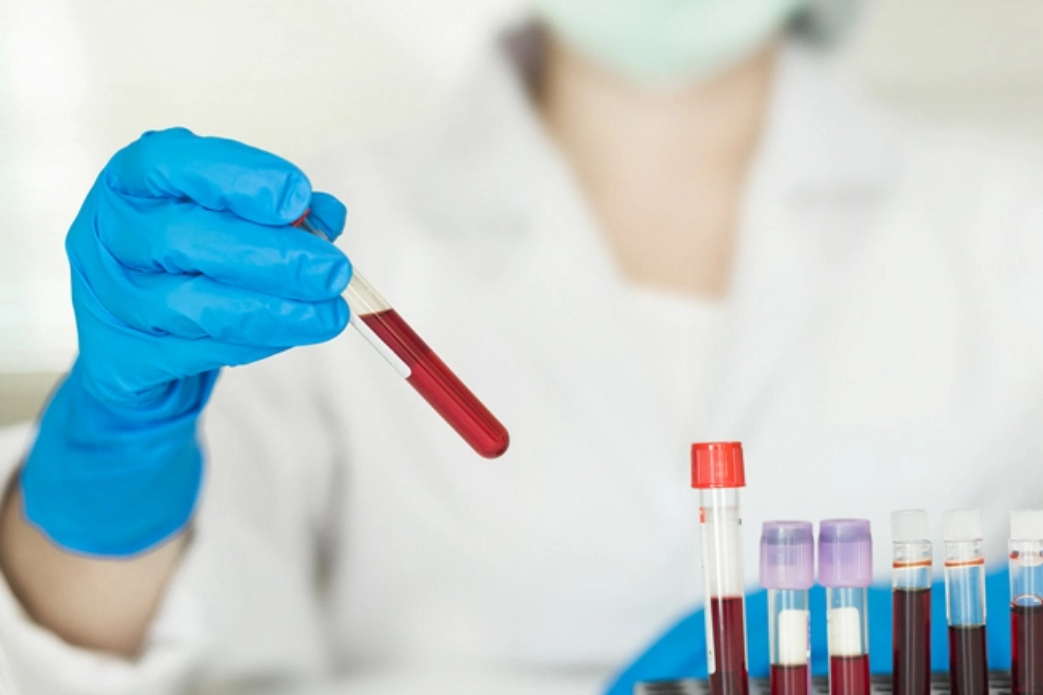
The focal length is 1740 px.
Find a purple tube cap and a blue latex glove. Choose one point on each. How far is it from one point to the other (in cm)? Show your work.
Purple tube cap: at (787, 556), depth ≈ 53.8 cm
Blue latex glove: at (172, 328), depth ≈ 58.9 cm
Offset across the image ≈ 21.3 cm
Depth offset = 58.9 - 53.8 = 5.1 cm
Distance = √(offset across the image² + depth offset²) = √(21.3² + 5.1²) = 21.9 cm
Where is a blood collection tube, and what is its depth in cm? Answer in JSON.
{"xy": [419, 363], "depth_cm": 55.5}
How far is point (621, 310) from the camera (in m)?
0.726
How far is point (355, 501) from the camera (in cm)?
72.7
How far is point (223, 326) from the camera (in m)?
0.581
